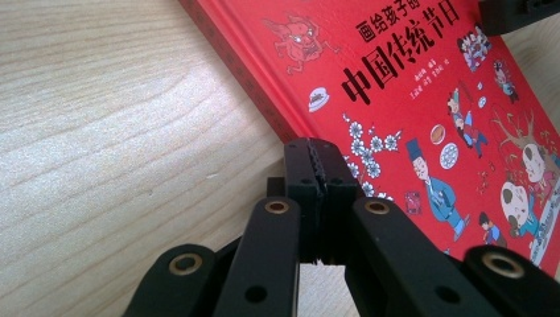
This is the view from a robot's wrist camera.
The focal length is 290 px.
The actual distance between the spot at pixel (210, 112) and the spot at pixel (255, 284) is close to three inches.
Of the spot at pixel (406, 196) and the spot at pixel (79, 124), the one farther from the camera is the spot at pixel (406, 196).
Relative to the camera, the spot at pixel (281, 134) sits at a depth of four inches.
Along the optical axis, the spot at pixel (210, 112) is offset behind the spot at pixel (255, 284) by two inches.
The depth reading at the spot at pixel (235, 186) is four inches.
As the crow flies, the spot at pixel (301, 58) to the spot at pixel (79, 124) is three inches.
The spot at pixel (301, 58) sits four inches from the camera.
